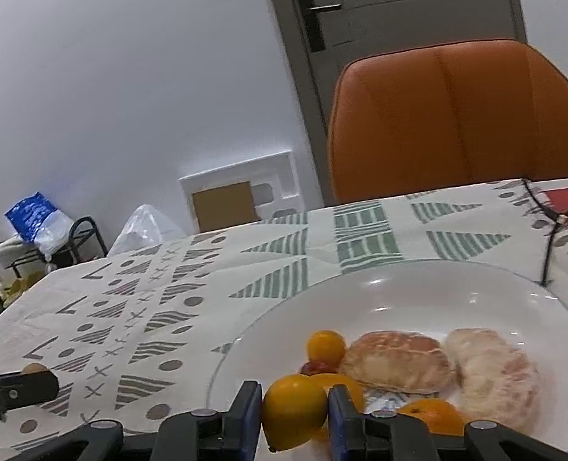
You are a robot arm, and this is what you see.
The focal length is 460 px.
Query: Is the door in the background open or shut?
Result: Shut
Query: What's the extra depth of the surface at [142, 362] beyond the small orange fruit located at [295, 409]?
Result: 227mm
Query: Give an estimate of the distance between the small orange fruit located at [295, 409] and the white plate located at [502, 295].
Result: 195mm
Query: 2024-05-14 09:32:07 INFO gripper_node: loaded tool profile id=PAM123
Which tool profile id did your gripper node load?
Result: The gripper node loaded tool profile PAM123.
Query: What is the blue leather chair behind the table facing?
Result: The chair in view is brown-orange rather than blue, and it faces the table.
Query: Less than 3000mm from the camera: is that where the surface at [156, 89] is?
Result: Yep
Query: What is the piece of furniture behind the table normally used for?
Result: Sitting on
